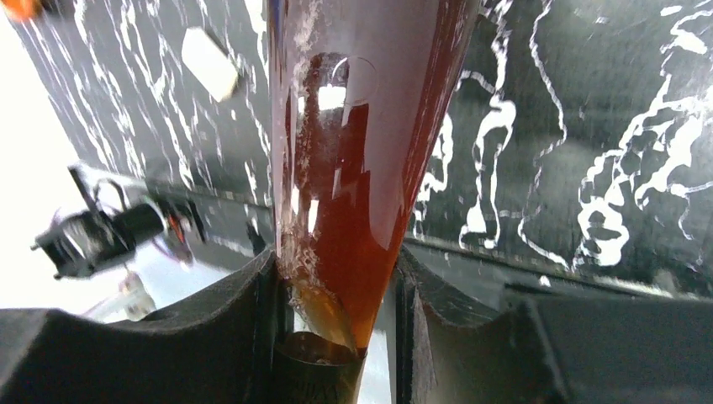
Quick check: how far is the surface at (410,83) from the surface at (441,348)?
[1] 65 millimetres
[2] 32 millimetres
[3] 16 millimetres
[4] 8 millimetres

[1]

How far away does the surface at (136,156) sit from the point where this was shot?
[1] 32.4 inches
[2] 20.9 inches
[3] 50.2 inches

[2]

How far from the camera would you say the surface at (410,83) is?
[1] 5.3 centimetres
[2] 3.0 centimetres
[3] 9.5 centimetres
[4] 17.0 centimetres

[3]

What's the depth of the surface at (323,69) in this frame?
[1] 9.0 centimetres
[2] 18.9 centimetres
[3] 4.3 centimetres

[1]

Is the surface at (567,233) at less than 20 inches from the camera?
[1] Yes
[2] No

[1]

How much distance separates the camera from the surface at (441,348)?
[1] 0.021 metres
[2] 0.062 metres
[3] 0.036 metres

[2]

